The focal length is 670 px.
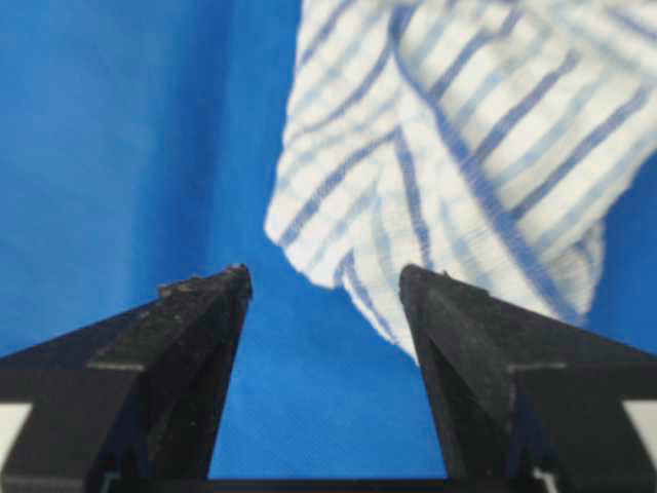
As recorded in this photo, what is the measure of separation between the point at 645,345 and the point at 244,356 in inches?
6.09

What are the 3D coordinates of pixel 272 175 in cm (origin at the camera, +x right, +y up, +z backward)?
(-2.1, 3.3, -26.8)

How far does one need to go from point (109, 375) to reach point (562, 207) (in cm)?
19.3

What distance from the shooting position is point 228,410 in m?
0.249

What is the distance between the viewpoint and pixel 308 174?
10.21 inches

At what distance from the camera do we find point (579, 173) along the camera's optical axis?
0.239 meters

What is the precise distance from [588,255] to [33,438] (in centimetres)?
21.8

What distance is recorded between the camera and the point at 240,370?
0.252 meters

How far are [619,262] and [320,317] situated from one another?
121 millimetres

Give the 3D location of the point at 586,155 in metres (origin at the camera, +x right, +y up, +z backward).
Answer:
(0.094, 0.036, -0.240)

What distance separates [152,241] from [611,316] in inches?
7.14

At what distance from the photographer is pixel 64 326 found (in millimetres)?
254

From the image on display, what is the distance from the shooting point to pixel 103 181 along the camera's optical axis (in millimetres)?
266

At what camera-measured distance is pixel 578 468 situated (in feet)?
0.219

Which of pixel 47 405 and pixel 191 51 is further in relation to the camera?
pixel 191 51

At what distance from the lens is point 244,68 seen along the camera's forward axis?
10.95 inches

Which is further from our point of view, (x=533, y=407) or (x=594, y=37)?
(x=594, y=37)

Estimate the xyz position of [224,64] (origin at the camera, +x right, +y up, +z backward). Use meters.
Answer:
(-0.042, 0.080, -0.278)

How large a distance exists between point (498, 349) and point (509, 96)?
175 millimetres

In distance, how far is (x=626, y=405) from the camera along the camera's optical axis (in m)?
0.075
